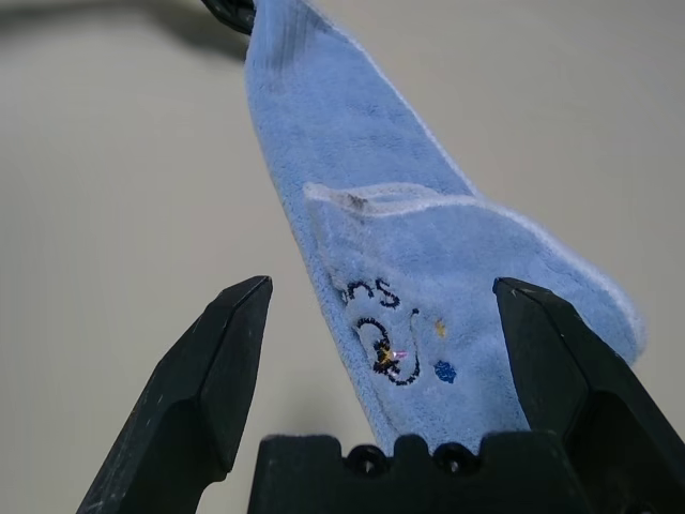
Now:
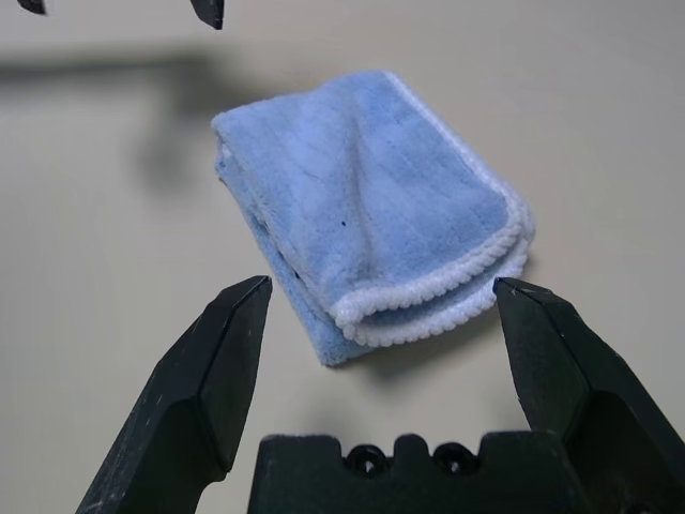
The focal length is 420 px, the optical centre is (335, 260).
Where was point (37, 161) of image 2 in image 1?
[46, 132]
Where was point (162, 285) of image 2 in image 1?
[168, 283]
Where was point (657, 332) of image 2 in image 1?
[665, 388]
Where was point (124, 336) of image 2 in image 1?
[125, 334]
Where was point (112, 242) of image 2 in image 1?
[119, 230]
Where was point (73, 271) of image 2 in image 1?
[75, 257]
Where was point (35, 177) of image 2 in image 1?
[43, 149]
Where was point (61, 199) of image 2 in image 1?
[68, 177]
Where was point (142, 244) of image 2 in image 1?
[151, 236]
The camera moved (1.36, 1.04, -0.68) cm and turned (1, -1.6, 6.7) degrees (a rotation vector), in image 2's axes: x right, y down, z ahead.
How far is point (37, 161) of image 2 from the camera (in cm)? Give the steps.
Match in image 1: (46, 132)
Lens distortion: small
Without the rotation = (46, 132) rotated by (-1, 1.6, -6.7) degrees = (52, 175)
Disparity in x = 52 − 37 = 15 px
Pixels from centre = 52 − 335 = -283 px
Depth = (focal length × move right − pixels from centre × move ahead) / disparity = (420 × 1.36 − (-283) × (-0.68)) / 15 = (571.2 − 192.44) / 15 = 378.76 / 15 = 25.3 cm
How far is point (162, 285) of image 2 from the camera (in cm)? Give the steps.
Match in image 1: (168, 283)
Lens distortion: small
Without the rotation = (168, 283) rotated by (-1, 1.6, -6.7) degrees = (185, 309)
Disparity in y = 309 − 285 = 24 px
Pixels from centre = 309 − 260 = 49 px
Depth = (focal length × move down − pixels from centre × move ahead) / disparity = (420 × 1.04 − 49 × (-0.68)) / 24 = (436.8 − (-33.32)) / 24 = 470.12 / 24 = 19.6 cm
